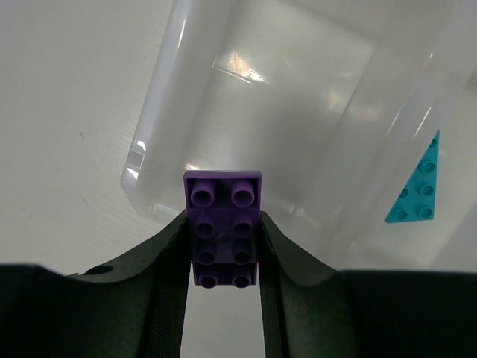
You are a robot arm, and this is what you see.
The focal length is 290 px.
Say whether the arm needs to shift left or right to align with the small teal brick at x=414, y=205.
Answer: right
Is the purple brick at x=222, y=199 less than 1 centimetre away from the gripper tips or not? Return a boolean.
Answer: False
